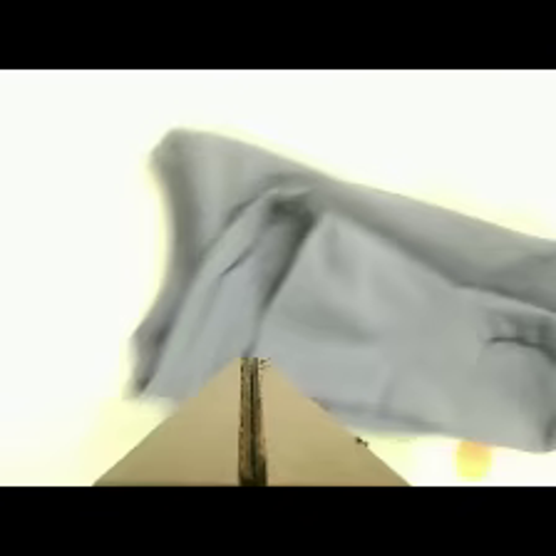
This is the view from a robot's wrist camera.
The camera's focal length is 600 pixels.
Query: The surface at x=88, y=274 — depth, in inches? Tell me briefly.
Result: It's 14.8 inches away.
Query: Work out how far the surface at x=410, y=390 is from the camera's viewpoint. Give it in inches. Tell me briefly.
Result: About 18.0 inches.
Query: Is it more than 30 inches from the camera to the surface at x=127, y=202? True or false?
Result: false
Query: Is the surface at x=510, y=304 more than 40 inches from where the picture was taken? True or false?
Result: false
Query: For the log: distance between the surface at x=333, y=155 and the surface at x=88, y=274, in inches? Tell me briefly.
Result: 7.5 inches
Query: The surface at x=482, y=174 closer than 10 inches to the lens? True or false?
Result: false
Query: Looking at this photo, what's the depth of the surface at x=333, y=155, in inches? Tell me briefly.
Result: It's about 16.9 inches away.
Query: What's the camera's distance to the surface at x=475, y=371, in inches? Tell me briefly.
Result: Roughly 18.8 inches.
